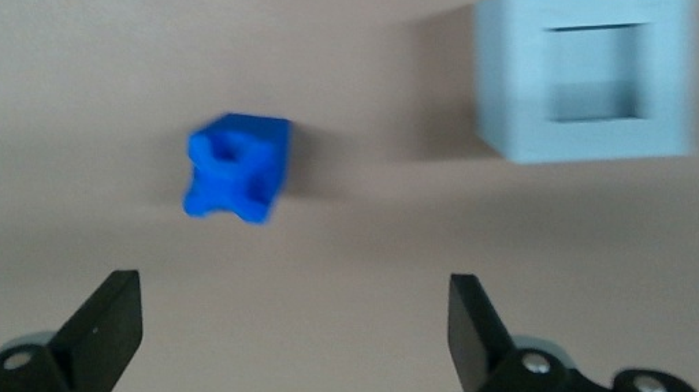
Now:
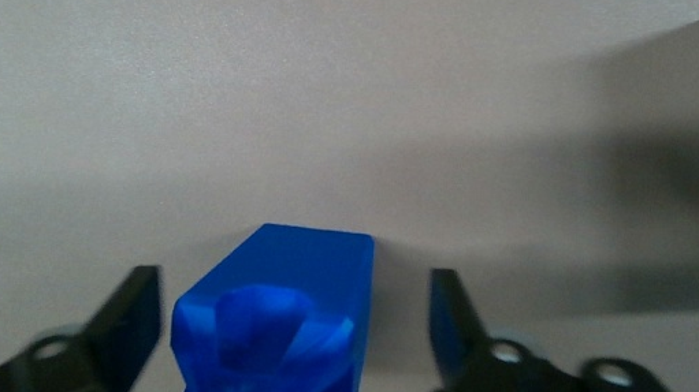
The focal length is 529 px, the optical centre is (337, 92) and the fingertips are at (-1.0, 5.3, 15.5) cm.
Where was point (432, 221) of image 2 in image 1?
[323, 110]
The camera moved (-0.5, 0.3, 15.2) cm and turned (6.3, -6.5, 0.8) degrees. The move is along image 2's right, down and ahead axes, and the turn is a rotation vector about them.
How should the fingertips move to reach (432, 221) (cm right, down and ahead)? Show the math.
Match in image 1: (323, 110)
Lens distortion: small
Without the rotation = (323, 110) rotated by (-6.3, 6.5, -0.8) degrees = (384, 169)
Shift in y = 169 - 221 = -52 px
Pixels from centre = 169 - 92 = 77 px
Depth = (focal length * move down - pixels from centre * move ahead) / shift = (529 * 0.3 - 77 * 15.2) / (-52) = (158.7 - 1170.4) / (-52) = -1011.7 / (-52) = 19.5 cm
Right of the camera = (x - centre x) * depth / focal length = (432 - 337) * 19.5 / 529 = 3.5 cm
Down from the camera = (y - centre y) * depth / focal length = (221 - 92) * 19.5 / 529 = 4.8 cm
Offset = (right, down, depth) - fingertips = (3.5, 4.8, 19.5) - (-1.0, 5.3, 15.5) = (4.5, -0.5, 4.0) cm
Between the fingers? no
